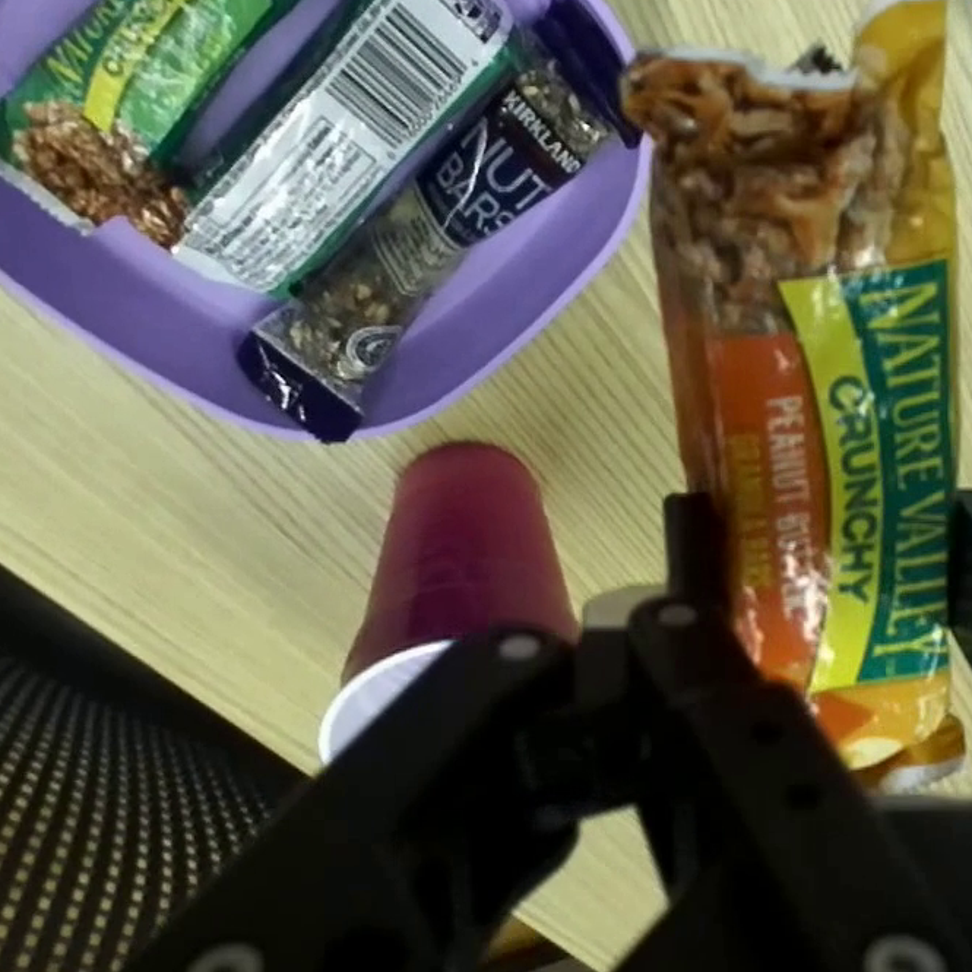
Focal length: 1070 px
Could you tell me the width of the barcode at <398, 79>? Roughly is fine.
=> 3cm.
